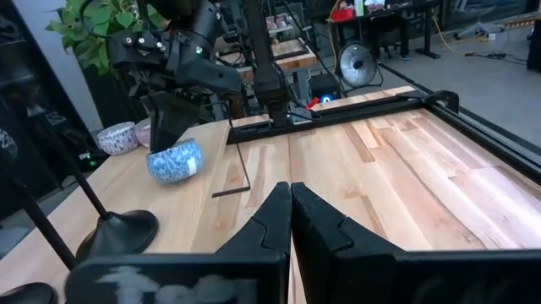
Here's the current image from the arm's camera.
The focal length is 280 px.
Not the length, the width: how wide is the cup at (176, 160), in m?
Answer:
0.038 m.
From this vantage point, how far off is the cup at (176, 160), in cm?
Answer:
29.4 cm.
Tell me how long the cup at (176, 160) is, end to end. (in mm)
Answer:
60 mm.
